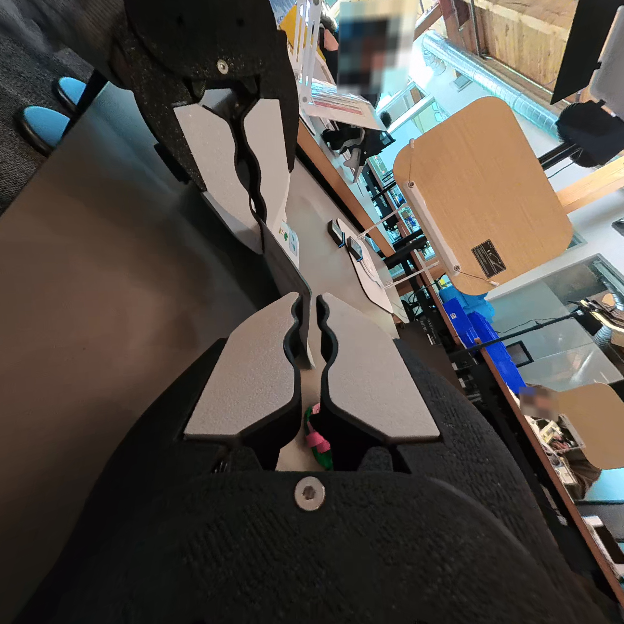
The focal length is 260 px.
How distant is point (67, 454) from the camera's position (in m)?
0.097

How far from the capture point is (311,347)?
0.270 meters

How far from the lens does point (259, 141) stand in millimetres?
161

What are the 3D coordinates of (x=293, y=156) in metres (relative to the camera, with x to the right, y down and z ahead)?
(-0.012, -0.103, 0.175)

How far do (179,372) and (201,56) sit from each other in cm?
16.3

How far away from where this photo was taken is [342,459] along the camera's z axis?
7.76 inches

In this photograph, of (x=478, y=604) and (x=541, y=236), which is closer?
(x=478, y=604)

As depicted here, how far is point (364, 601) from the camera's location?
3.8cm

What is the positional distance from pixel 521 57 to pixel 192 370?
685.3cm

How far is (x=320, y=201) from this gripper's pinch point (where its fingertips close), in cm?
48.1

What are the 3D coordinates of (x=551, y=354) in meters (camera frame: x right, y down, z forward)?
(2.848, 0.505, 3.115)

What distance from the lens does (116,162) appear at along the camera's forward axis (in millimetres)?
175

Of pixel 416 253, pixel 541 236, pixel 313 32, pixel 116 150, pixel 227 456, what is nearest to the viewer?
pixel 227 456

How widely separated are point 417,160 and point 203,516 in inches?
24.88

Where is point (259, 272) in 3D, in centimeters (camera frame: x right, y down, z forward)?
(-5.1, -3.9, 25.6)

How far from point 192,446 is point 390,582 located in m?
0.047

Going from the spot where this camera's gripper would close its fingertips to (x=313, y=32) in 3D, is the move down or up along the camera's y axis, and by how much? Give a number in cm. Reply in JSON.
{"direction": "up", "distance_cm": 48.3}

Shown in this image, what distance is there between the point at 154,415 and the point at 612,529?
9.433 ft

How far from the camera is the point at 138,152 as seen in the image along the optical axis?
0.643 ft

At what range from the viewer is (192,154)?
0.146 meters

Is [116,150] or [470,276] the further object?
[470,276]

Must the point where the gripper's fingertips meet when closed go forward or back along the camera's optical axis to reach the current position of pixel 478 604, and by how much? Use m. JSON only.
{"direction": "back", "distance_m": 0.107}

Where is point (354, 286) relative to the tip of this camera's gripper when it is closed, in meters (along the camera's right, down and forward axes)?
(0.078, -0.038, 0.340)

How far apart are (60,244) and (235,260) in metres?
0.119

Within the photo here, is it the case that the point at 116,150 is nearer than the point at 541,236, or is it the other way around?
the point at 116,150

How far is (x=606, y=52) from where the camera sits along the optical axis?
0.570 metres

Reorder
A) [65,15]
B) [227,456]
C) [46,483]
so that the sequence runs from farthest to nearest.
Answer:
[65,15]
[46,483]
[227,456]
